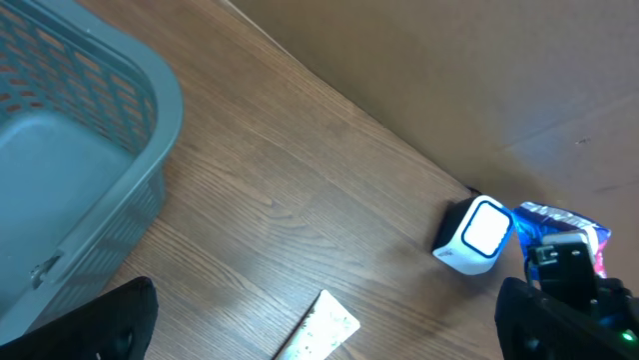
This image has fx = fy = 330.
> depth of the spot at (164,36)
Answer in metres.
0.570 metres.
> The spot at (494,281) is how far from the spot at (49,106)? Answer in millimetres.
798 millimetres.
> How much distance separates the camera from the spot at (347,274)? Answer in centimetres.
54.1 centimetres.
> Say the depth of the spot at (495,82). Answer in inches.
18.0 inches.
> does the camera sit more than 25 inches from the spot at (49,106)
No.
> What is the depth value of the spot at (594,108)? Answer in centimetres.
41.0 centimetres.
